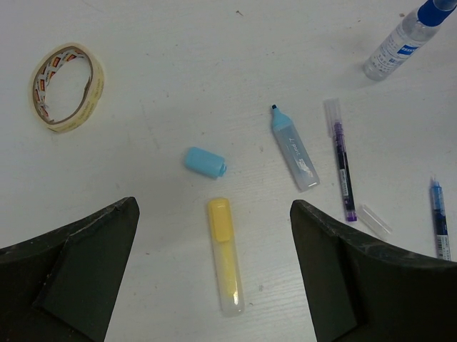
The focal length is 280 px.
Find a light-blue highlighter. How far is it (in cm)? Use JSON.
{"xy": [294, 149], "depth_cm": 30.7}
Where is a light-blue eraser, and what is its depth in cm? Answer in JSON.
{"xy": [205, 162], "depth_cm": 30.1}
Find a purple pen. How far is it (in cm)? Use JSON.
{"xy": [343, 171], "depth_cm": 31.0}
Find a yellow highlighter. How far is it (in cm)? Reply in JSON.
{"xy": [226, 256], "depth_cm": 29.0}
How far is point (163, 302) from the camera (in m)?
0.293
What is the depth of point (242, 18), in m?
0.349
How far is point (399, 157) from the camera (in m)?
0.319
